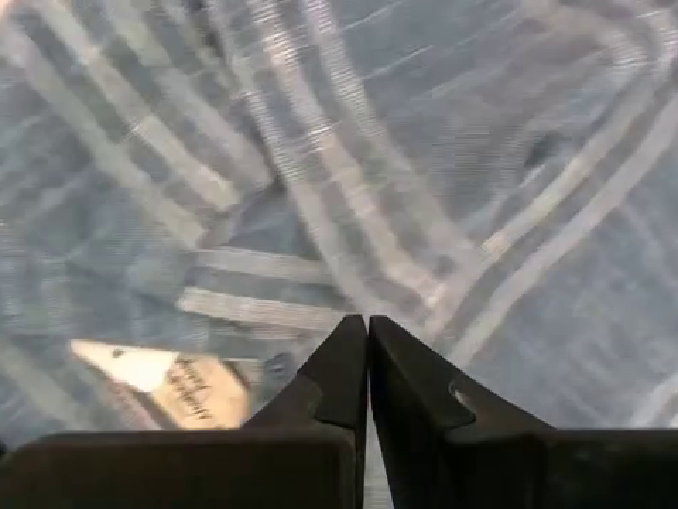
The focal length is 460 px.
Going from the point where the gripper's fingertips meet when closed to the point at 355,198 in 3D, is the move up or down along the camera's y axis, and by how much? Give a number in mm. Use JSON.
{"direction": "up", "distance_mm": 39}

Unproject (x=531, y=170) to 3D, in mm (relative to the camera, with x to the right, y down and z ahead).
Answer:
(69, -30, 166)

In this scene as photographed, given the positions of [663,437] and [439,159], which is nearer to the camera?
[663,437]

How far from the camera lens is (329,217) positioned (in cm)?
15.4

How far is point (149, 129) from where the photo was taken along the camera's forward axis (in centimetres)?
15.0

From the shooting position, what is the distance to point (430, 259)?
164 millimetres

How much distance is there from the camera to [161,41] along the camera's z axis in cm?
14.3

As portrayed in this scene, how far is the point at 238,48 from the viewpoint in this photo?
145mm

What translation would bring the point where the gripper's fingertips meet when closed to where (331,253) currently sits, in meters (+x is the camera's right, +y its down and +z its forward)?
(-0.009, -0.020, 0.044)

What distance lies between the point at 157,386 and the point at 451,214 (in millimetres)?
121

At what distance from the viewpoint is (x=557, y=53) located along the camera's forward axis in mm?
162

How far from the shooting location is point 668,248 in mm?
178

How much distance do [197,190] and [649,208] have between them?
6.53 inches

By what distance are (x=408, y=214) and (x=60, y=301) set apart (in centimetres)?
11.8

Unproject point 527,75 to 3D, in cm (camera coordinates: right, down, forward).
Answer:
(6.5, -6.2, 16.1)

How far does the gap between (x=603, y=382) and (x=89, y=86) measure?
0.209m

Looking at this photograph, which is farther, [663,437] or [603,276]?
[603,276]

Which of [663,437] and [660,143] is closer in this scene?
[663,437]

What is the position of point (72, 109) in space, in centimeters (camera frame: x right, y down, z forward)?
(-8.4, -4.5, 14.0)

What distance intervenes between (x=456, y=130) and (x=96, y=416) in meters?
0.160

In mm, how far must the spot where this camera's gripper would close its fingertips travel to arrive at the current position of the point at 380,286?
51

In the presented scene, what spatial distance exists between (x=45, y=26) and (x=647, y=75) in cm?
20.4

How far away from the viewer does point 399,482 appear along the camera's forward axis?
7.8cm

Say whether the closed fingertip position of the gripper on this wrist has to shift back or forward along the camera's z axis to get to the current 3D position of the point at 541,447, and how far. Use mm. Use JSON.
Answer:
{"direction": "back", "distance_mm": 74}

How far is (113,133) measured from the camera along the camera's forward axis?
146 millimetres
